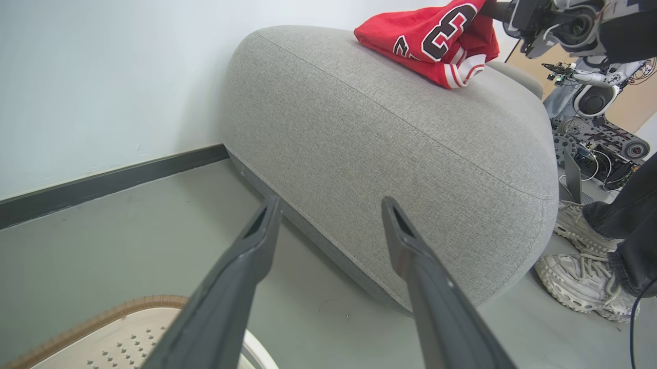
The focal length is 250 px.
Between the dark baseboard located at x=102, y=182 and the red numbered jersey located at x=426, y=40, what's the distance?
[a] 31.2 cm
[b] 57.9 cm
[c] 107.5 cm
b
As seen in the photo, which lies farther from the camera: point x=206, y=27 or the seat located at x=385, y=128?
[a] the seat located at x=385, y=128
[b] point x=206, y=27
b
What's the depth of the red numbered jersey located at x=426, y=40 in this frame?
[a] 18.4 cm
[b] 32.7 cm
b
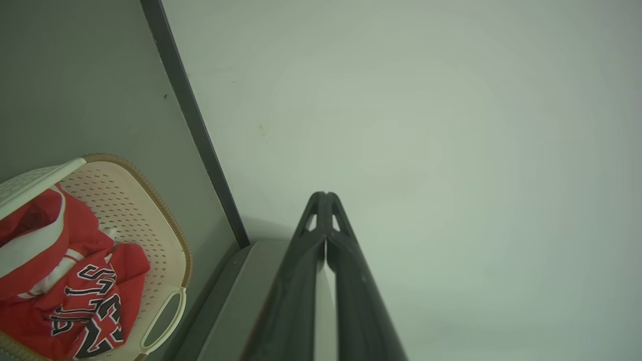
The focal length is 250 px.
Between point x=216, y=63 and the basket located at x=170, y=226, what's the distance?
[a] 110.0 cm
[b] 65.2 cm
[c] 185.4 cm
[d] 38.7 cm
d
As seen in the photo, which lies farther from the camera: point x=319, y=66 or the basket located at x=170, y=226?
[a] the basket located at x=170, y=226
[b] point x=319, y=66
b
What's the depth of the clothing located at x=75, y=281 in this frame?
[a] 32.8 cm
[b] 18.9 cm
a
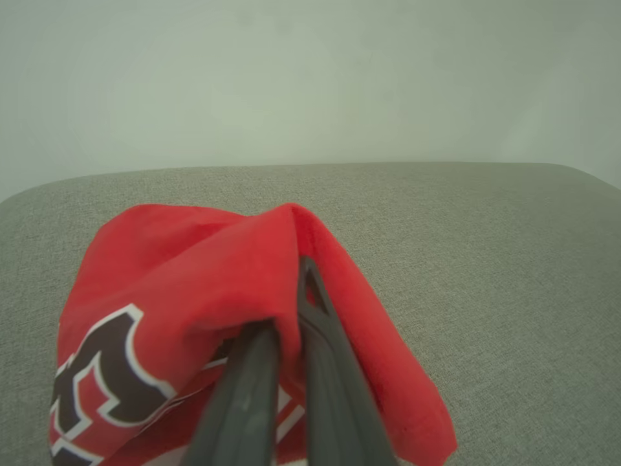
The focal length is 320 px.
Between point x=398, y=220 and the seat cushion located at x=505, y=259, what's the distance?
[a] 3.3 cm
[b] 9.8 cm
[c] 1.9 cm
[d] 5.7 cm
b
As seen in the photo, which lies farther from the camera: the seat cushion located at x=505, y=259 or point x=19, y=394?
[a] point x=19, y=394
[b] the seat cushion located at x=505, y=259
b
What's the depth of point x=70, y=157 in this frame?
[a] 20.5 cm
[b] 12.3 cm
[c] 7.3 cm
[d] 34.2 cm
d
